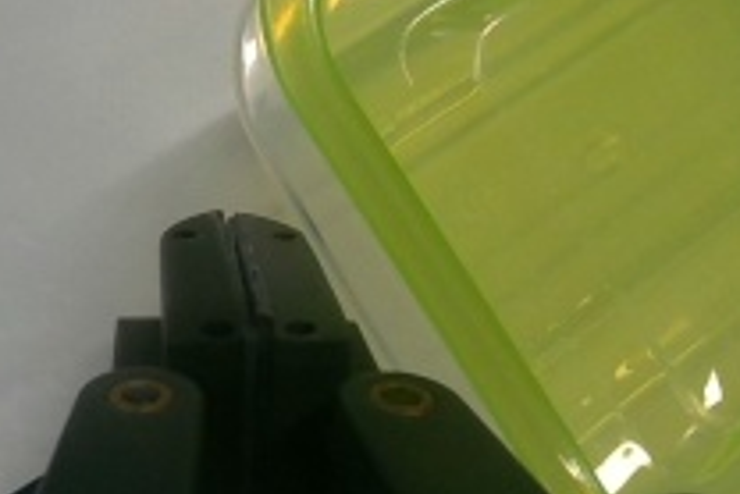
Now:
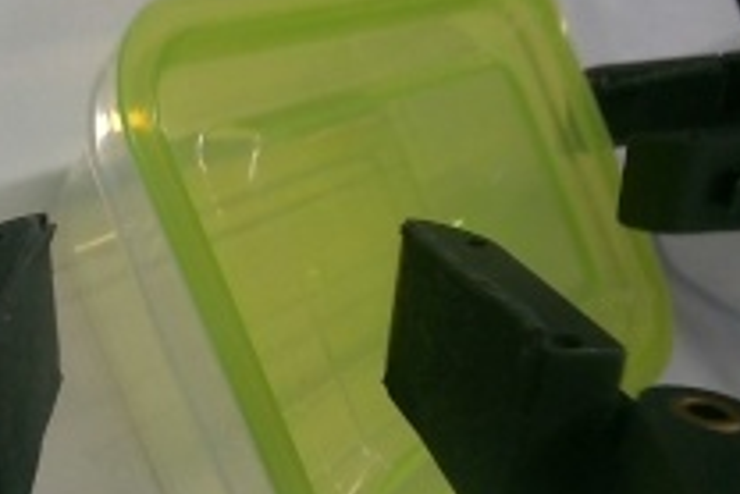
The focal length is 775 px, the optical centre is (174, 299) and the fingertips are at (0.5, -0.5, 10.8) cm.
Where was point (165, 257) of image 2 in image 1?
[345, 207]
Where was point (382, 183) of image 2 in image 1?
out of view
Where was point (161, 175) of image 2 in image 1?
[328, 107]
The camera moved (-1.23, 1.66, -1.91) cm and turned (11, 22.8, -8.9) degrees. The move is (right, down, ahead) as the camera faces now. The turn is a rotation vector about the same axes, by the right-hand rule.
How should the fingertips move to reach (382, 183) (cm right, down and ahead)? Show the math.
Match in image 1: out of view, so can't triangulate
Depth ~ 20.9 cm
Right of the camera = (x - centre x) * depth / focal length = (382 - 174) * 20.9 / 775 = 5.6 cm
Down from the camera = (y - centre y) * depth / focal length = (183 - 299) * 20.9 / 775 = -3.1 cm
From the fingertips = (right, down, depth) - fingertips = (5.6, -3.1, 20.9) - (0.5, -0.5, 10.8) = (5.1, -2.6, 10.1) cm
Between the fingers? no
